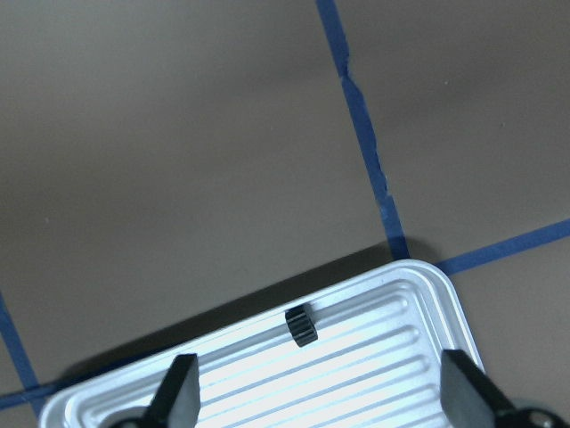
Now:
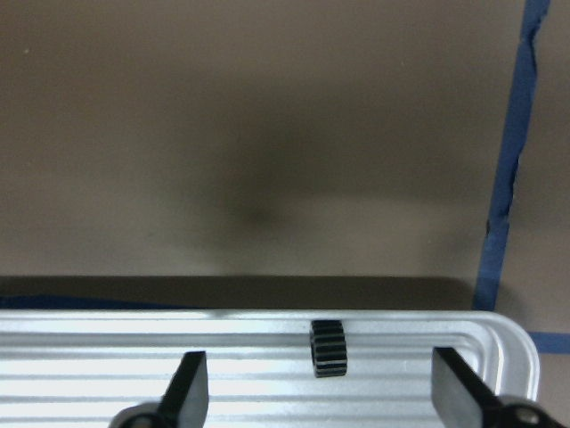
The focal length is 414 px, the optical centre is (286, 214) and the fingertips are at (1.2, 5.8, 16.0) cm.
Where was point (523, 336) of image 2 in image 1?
[432, 267]
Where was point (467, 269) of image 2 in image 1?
[378, 237]
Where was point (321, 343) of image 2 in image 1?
[292, 324]
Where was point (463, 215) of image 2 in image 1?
[357, 200]
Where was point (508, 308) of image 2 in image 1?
[419, 251]
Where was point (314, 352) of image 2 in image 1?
[291, 331]
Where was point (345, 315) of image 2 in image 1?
[307, 299]
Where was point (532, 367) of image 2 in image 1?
[448, 287]
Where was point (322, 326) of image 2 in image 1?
[290, 312]
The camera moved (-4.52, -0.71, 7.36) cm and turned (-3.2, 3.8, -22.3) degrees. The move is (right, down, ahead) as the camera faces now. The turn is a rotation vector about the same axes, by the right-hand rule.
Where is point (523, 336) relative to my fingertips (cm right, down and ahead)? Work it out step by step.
Same point in image 1: (432, 267)
Lens distortion: small
Without the rotation = (432, 267) rotated by (3.2, -3.8, 22.3) degrees = (376, 288)
Disparity in x = 376 - 523 = -147 px
Pixels from centre = 376 - 286 = 90 px
Depth = (focal length * move right - pixels from centre * move ahead) / disparity = (414 * (-4.52) - 90 * 7.36) / (-147) = (-1871.28 - 662.4) / (-147) = -2533.68 / (-147) = 17.2 cm
Right of the camera = (x - centre x) * depth / focal length = (523 - 286) * 17.2 / 414 = 9.8 cm
Down from the camera = (y - centre y) * depth / focal length = (336 - 214) * 17.2 / 414 = 5.1 cm
Offset = (right, down, depth) - fingertips = (9.8, 5.1, 17.2) - (1.2, 5.8, 16.0) = (8.6, -0.7, 1.2) cm
Between the fingers? no
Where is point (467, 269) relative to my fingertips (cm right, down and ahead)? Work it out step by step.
Same point in image 1: (378, 237)
Lens distortion: small
Without the rotation = (378, 237) rotated by (3.2, -3.8, 22.3) degrees = (339, 242)
Disparity in x = 339 - 467 = -128 px
Pixels from centre = 339 - 286 = 53 px
Depth = (focal length * move right - pixels from centre * move ahead) / disparity = (414 * (-4.52) - 53 * 7.36) / (-128) = (-1871.28 - 390.08) / (-128) = -2261.36 / (-128) = 17.7 cm
Right of the camera = (x - centre x) * depth / focal length = (467 - 286) * 17.7 / 414 = 7.7 cm
Down from the camera = (y - centre y) * depth / focal length = (269 - 214) * 17.7 / 414 = 2.4 cm
Offset = (right, down, depth) - fingertips = (7.7, 2.4, 17.7) - (1.2, 5.8, 16.0) = (6.5, -3.4, 1.7) cm
Between the fingers? no
